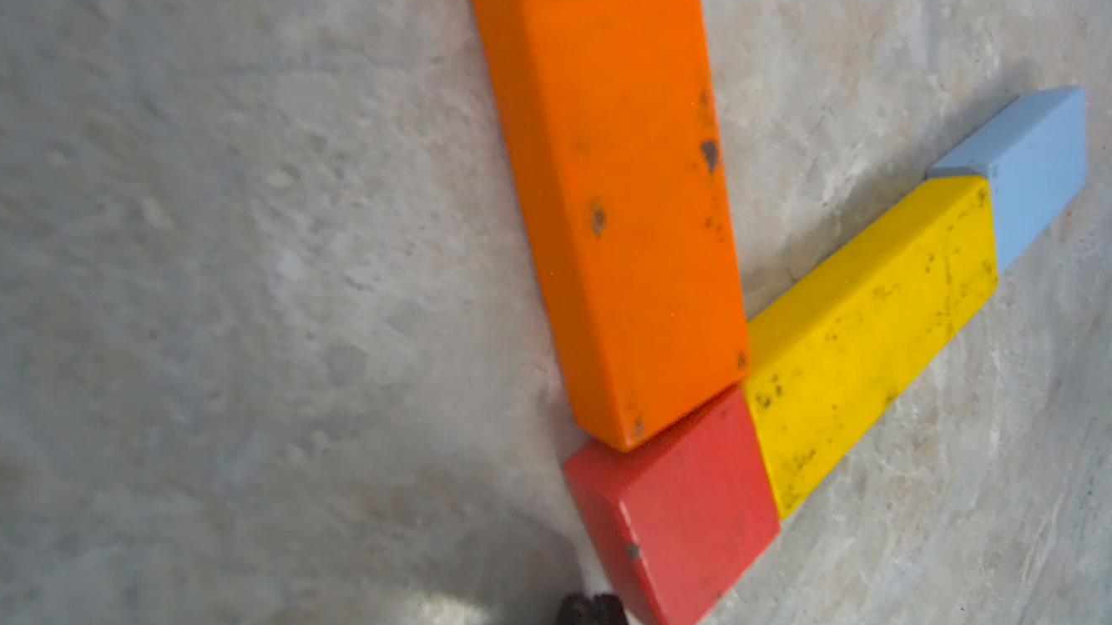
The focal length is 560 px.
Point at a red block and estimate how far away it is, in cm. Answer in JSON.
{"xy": [674, 503], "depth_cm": 8.7}
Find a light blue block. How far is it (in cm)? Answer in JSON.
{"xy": [1024, 152], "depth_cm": 14.3}
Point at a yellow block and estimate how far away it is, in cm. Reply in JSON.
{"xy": [857, 329], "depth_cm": 11.0}
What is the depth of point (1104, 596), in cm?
29.1
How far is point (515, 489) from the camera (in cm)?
8.8
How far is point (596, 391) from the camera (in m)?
0.082
